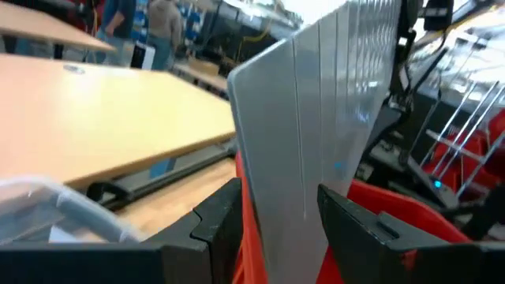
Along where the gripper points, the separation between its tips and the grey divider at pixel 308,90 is 2.9 cm.
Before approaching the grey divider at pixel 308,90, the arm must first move 1.6 cm right and 3.8 cm up.
